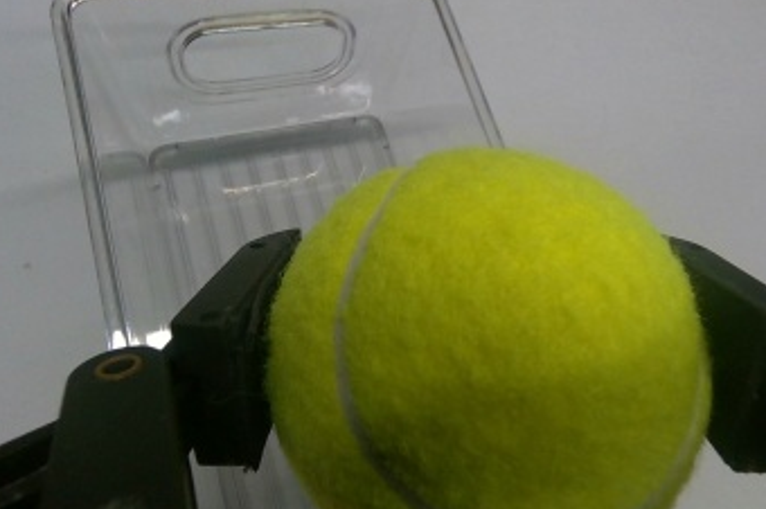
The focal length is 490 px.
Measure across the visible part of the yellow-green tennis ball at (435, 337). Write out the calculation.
True span ≈ 6.4 cm
Endpoints: (271, 337), (701, 337)
Span in pixels = 701 - 271 = 430 px
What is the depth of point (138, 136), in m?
0.18
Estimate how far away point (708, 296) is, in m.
0.08
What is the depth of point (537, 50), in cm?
24.8
